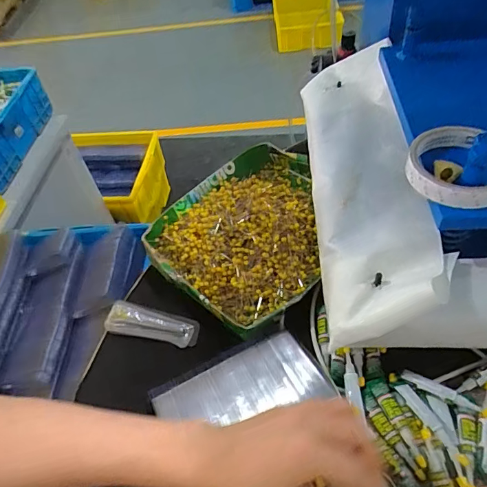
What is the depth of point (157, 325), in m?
0.477
